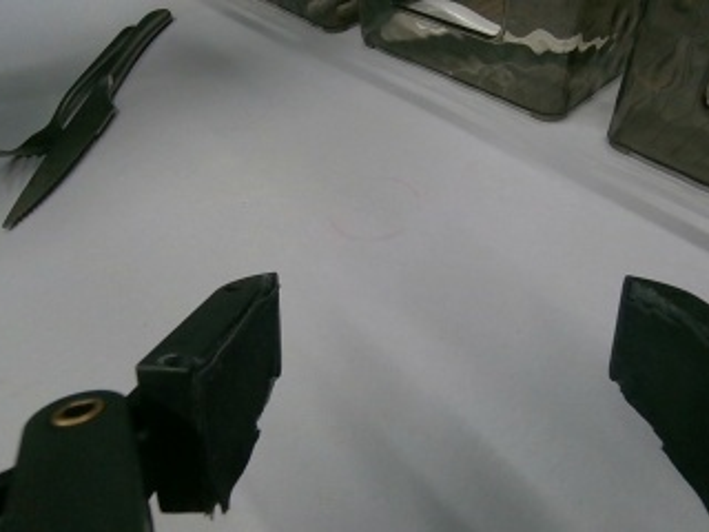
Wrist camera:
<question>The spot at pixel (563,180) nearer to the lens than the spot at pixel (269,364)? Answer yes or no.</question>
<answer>no</answer>
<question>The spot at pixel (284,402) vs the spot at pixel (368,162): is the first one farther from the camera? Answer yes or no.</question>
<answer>no</answer>
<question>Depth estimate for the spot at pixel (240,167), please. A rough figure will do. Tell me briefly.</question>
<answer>Approximately 24 centimetres.</answer>
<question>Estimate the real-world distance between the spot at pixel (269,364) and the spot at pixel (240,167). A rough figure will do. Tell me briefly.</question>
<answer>17 centimetres or so.</answer>
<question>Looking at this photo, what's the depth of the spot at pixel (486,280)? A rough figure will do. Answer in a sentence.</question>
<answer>It's about 17 centimetres away.</answer>
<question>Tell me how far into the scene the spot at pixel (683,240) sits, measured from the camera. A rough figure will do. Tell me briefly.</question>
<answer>Estimated at 17 centimetres.</answer>
